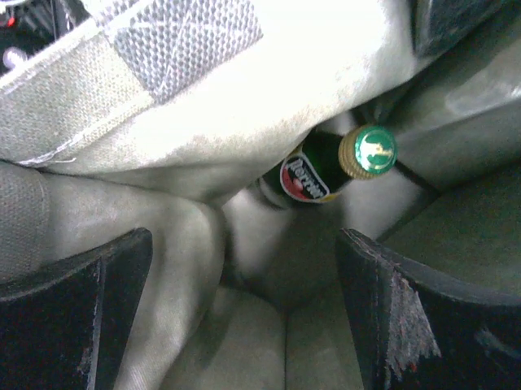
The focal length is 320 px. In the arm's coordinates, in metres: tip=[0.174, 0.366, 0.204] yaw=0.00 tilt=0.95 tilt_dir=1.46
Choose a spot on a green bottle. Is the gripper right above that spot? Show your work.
Green bottle: at (312, 176)
Spot straight below the gripper: (219, 226)
Offset right in the image ≈ 0.053 m
Offset up in the image ≈ 0.035 m
Image right, in the arm's axes = (cos(yaw), sin(yaw)) = (cos(0.00), sin(0.00)) = (1.000, 0.000)
Image up, in the arm's axes = (-sin(yaw), cos(yaw)) = (0.000, 1.000)
Move = offset right · image right + offset up · image up = 0.053 · (1.000, 0.000) + 0.035 · (0.000, 1.000) = (0.053, 0.035) m
Target = tip + move = (0.174, 0.366) + (0.053, 0.035) = (0.227, 0.401) m
Distance to move = √(0.053² + 0.035²) = 0.064 m
Lined up (within 0.02 m)? 0.064 ≥ 0.02, so no
